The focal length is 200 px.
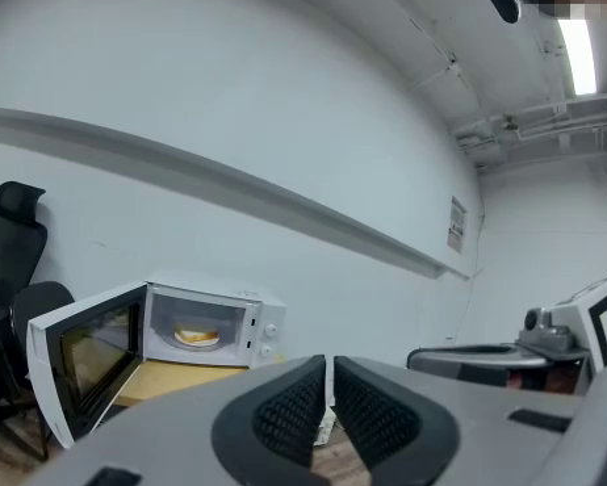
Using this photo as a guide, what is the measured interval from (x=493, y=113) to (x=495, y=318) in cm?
242.0

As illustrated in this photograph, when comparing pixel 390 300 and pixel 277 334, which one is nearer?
pixel 277 334

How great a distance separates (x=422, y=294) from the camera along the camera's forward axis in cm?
176.8

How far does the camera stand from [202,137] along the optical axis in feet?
2.774

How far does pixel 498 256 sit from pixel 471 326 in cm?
98.7

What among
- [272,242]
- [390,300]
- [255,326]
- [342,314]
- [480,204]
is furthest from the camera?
[480,204]

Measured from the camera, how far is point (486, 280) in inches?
74.14

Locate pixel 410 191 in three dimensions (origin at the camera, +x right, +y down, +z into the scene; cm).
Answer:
(87.1, -44.5, 147.7)

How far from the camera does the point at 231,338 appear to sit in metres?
0.715

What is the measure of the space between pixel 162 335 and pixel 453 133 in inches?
124.85

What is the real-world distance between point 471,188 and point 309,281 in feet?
8.485

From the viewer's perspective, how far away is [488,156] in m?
2.005

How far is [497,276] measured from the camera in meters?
1.777

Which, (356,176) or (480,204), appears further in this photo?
(480,204)

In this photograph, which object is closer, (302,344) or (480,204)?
(302,344)

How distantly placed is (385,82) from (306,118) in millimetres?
1038

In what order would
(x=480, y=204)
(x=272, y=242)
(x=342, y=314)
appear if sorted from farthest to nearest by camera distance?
1. (x=480, y=204)
2. (x=342, y=314)
3. (x=272, y=242)

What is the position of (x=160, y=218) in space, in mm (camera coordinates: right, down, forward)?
(-706, -128, 897)

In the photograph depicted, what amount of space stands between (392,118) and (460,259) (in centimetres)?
171.4

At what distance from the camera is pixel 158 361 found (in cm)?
50.4

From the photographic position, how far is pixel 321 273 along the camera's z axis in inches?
50.20

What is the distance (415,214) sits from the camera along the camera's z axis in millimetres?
1497

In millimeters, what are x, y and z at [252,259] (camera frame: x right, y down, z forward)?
(-280, 88, 1088)
